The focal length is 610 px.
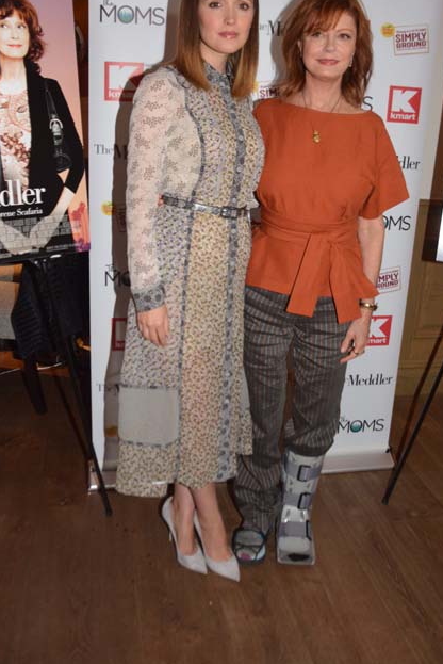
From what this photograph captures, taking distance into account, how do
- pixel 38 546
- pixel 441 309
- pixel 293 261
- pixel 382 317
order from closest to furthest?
pixel 293 261
pixel 38 546
pixel 382 317
pixel 441 309

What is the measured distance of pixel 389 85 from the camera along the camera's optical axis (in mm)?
2001

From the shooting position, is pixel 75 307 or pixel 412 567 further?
pixel 75 307

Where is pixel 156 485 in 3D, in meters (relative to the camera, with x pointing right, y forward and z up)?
(-0.18, 1.67, -0.42)

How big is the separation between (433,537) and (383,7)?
1736mm

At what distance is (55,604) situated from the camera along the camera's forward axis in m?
1.71

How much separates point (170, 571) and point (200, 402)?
22.9 inches

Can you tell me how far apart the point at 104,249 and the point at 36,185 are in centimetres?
40

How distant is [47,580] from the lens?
1.80 meters

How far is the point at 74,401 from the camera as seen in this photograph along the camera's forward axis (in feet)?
9.57

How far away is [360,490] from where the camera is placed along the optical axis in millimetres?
2289

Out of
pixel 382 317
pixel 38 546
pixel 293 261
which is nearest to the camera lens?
pixel 293 261

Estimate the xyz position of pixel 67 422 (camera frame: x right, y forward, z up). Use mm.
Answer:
(-676, 2704, -396)

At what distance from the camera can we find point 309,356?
1.74 m

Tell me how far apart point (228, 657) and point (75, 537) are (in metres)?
0.65

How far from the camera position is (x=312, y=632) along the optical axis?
1653 mm

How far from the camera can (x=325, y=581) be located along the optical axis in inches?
72.3

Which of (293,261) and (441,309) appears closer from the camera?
(293,261)

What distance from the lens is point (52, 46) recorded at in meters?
1.64

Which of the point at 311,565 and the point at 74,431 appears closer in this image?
the point at 311,565

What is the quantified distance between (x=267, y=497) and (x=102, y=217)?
1.05 m

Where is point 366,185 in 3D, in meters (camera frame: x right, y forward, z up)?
(0.39, 1.60, 0.39)

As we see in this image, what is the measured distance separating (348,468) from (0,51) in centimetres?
186
